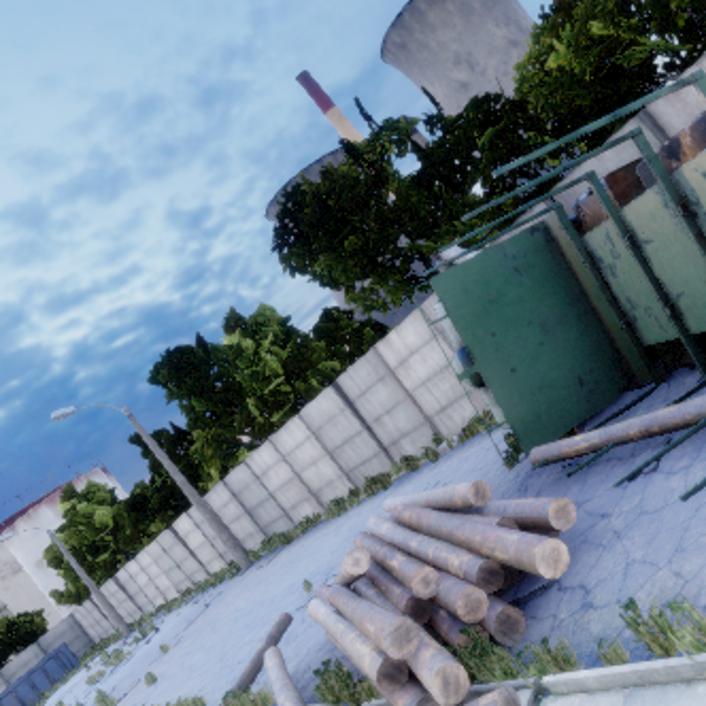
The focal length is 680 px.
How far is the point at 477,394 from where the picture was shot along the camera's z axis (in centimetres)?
1933

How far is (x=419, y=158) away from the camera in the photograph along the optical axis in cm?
2093

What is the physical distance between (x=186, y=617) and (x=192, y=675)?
1482 cm

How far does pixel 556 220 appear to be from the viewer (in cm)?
1085

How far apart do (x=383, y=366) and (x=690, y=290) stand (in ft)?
45.7

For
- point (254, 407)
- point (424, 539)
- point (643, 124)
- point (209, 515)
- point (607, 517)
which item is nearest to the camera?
point (607, 517)

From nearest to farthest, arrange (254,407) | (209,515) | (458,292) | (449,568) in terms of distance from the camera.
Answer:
(449,568) → (458,292) → (254,407) → (209,515)

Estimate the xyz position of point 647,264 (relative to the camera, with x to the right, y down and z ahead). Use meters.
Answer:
(4.12, -1.22, 8.86)

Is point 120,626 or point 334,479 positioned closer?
point 334,479

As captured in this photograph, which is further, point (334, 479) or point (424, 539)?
point (334, 479)

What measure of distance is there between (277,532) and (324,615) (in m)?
21.7

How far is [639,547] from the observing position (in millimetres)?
6623

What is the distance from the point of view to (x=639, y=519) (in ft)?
23.3

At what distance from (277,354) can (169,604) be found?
2381 centimetres

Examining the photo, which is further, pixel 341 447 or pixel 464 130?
pixel 341 447

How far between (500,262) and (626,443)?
3961 millimetres

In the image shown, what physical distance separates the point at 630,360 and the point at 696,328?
2380mm

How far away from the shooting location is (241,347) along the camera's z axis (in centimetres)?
3087

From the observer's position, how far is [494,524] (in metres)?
8.34

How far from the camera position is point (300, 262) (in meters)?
23.5

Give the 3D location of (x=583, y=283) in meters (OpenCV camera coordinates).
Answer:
(3.96, -1.18, 11.10)

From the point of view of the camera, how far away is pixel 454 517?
9141 mm

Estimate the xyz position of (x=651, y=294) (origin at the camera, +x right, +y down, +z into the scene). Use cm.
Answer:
(433, -83, 921)
